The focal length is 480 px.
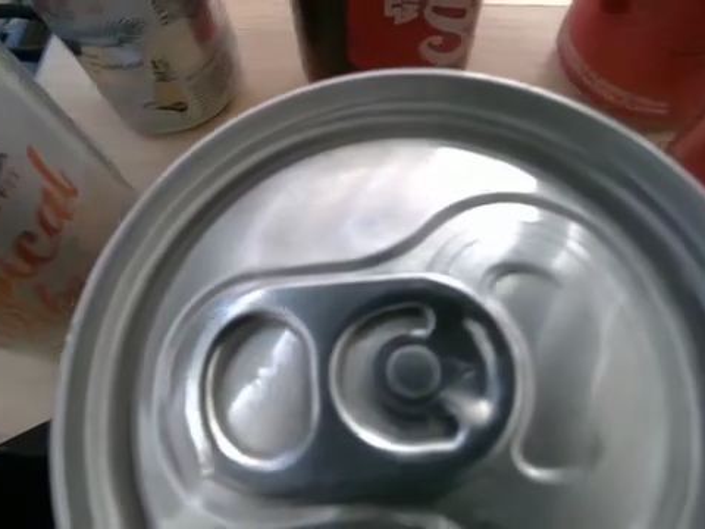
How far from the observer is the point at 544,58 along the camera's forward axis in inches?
7.67

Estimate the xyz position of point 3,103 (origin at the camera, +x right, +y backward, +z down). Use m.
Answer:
(-0.058, -0.077, -0.027)

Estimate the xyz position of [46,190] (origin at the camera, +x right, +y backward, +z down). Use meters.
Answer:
(-0.058, -0.087, -0.014)

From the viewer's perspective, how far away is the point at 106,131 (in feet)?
0.641

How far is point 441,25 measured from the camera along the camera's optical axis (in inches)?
5.55

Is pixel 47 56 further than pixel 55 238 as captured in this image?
Yes

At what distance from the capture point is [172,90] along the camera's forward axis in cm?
16.8

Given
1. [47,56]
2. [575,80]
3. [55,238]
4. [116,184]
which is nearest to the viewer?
[55,238]

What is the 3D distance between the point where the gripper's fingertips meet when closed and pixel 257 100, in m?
0.131

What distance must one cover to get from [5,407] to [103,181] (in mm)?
105

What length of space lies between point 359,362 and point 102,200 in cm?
7.7

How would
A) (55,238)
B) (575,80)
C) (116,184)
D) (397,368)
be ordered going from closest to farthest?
(397,368), (55,238), (116,184), (575,80)

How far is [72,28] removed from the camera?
0.141m

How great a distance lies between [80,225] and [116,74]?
0.280ft

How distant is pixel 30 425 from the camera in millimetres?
156

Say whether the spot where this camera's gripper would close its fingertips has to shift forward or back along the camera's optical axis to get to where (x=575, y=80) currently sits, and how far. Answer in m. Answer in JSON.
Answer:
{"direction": "forward", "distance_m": 0.072}

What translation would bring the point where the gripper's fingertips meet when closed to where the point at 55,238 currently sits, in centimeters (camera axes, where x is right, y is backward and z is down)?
(-6.5, 1.7, -2.5)

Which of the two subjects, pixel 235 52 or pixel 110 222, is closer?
pixel 110 222

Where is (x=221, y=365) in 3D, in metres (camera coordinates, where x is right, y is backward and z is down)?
(-0.017, -0.062, 0.013)

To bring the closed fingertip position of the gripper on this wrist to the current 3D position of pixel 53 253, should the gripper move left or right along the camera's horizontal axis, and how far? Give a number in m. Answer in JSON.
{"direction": "left", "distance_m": 0.067}

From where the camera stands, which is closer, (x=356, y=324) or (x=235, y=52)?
(x=356, y=324)

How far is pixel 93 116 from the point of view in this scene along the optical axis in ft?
0.651

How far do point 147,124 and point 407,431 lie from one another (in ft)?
0.556

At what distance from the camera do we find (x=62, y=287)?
0.100 m

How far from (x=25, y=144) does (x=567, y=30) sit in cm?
18.1

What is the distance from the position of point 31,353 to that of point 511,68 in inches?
7.64

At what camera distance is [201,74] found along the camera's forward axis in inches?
6.69
